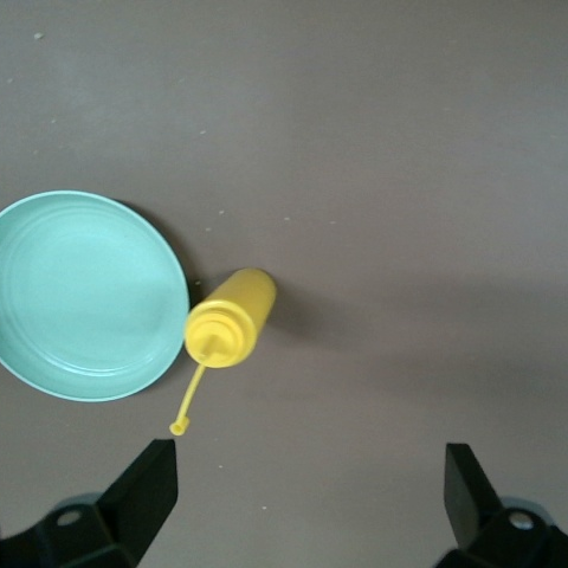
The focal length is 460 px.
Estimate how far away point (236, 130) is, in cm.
41.0
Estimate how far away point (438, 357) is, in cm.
46.2
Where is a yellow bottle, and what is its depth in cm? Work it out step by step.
Location: (233, 318)
Edge pixels: (186, 325), (233, 365)
Apparent size = √((233 − 186)² + (365 − 325)²) = 62 px
True size ≈ 4.0 cm
Distance from the camera = focal length × true size / apparent size = 460 × 4.0 / 62 = 29.7 cm
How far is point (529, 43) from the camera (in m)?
0.400
